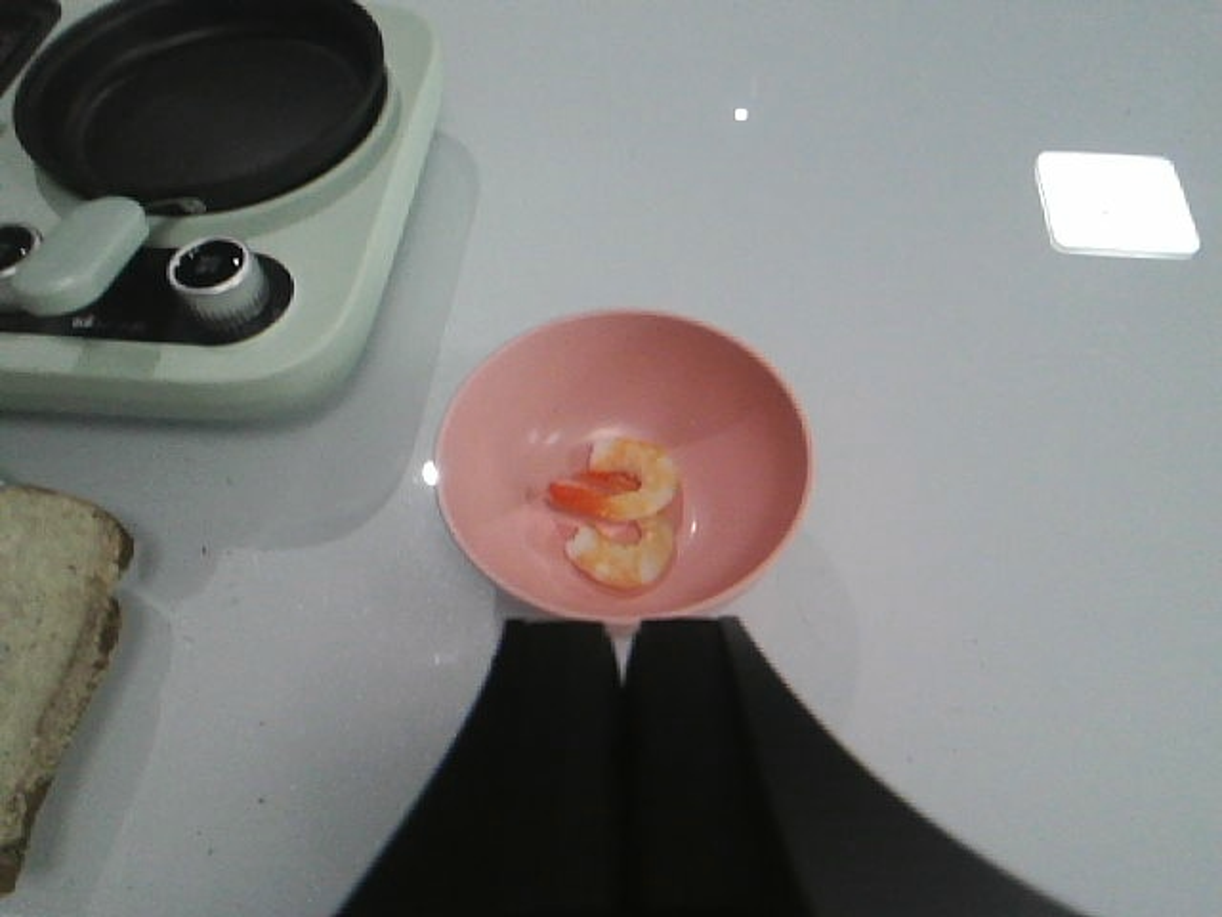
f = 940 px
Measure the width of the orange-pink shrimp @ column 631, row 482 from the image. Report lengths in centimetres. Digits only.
4
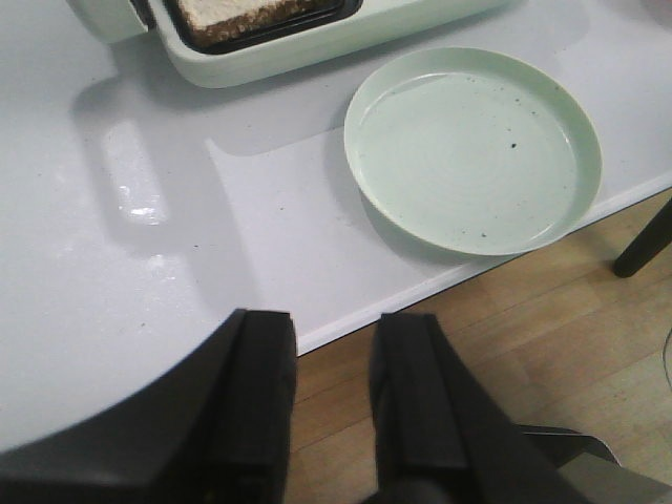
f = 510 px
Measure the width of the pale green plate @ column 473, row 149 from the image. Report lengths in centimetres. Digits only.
18
